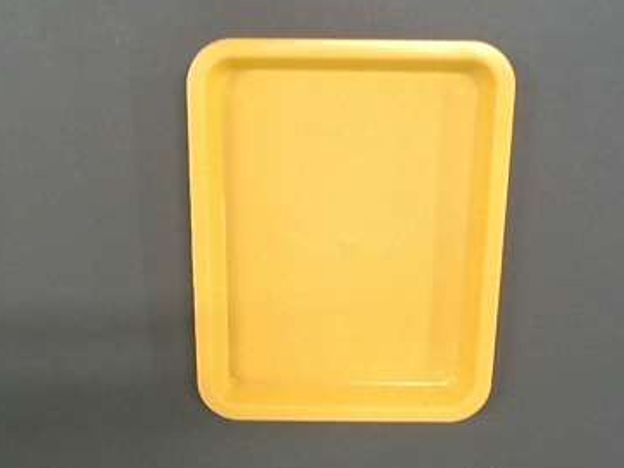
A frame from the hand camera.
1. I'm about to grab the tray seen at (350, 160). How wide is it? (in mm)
265mm
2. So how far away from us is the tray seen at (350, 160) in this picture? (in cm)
58.0cm
